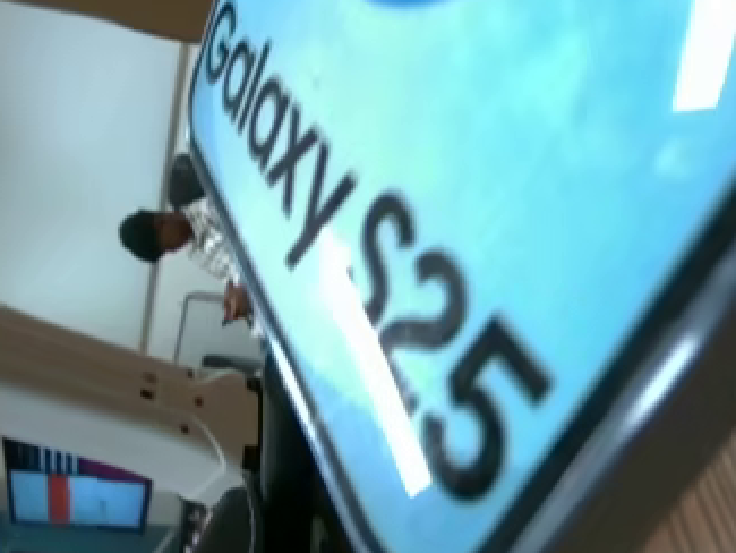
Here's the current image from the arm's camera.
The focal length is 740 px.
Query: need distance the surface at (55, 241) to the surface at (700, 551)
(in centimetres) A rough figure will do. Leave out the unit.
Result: 293
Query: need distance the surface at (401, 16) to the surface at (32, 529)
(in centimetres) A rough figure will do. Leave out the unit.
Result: 220
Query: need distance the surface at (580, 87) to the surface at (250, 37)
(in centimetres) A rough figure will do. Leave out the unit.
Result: 4
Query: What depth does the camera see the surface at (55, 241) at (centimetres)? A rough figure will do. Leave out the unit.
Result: 287
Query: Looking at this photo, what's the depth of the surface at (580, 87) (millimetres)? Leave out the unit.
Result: 31
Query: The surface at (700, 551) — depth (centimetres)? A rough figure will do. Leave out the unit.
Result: 30
